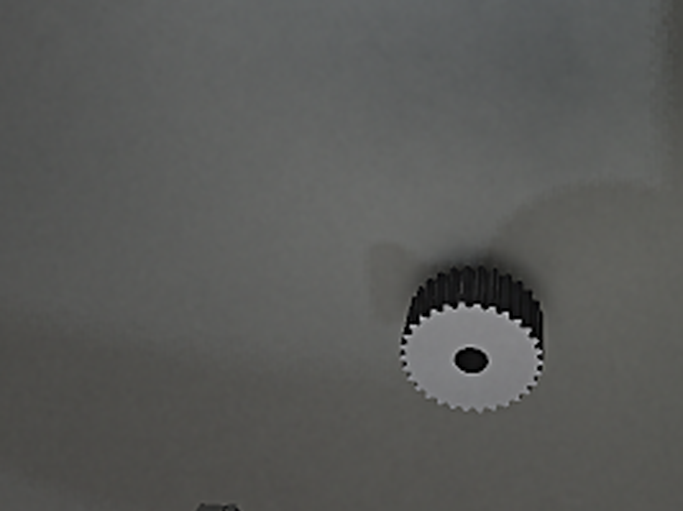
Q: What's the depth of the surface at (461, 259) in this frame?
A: Estimated at 7.5 inches.
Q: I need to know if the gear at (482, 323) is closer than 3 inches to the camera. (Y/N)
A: N
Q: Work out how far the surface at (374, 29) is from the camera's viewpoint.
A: Around 6.5 inches.
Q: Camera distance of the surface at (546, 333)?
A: The depth is 7.8 inches.
